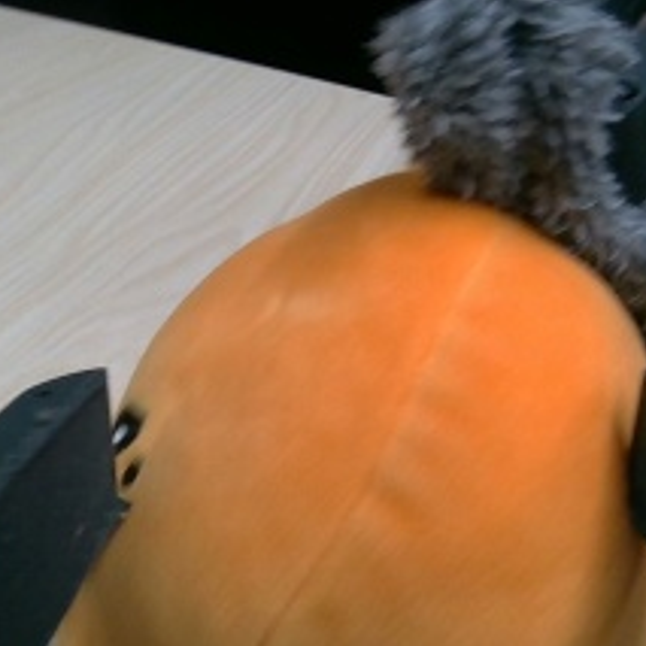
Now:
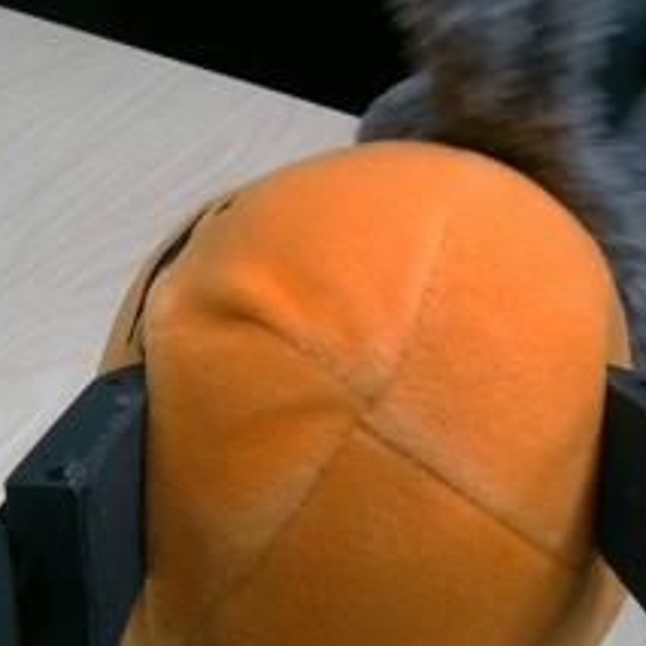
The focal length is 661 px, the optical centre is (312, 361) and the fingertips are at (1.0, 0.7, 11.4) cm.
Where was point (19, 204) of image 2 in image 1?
[66, 206]
